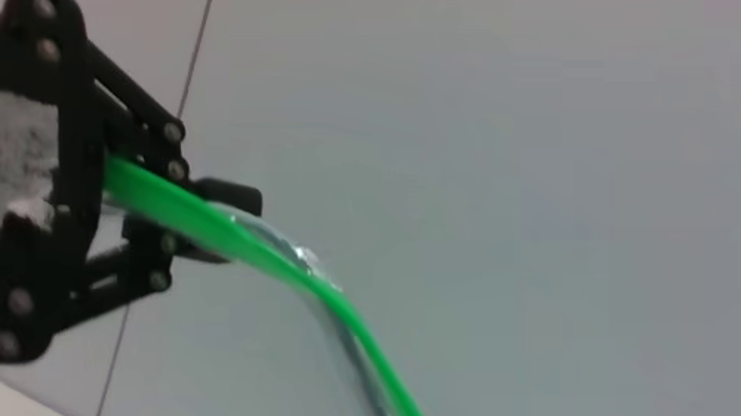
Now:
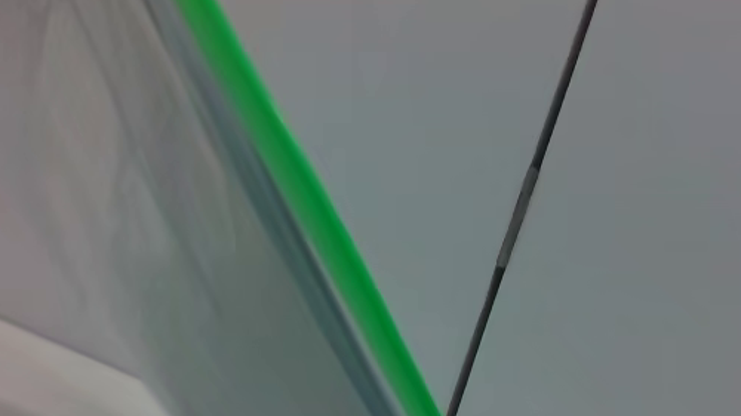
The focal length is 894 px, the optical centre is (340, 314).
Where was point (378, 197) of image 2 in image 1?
out of view
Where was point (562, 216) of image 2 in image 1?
out of view
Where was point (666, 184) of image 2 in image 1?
out of view
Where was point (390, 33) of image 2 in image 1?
[663, 272]
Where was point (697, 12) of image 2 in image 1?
out of view
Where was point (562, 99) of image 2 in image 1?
out of view
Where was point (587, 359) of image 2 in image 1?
out of view
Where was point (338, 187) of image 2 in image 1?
out of view
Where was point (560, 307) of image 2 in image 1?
out of view
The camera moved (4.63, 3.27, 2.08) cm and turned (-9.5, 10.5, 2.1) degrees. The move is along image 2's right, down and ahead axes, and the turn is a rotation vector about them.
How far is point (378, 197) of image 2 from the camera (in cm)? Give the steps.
Match in image 1: out of view, so can't triangulate
Depth by eye ≈ 41.7 cm
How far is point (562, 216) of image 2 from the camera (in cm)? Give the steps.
Match in image 1: out of view, so can't triangulate
Depth by eye ≈ 39.2 cm
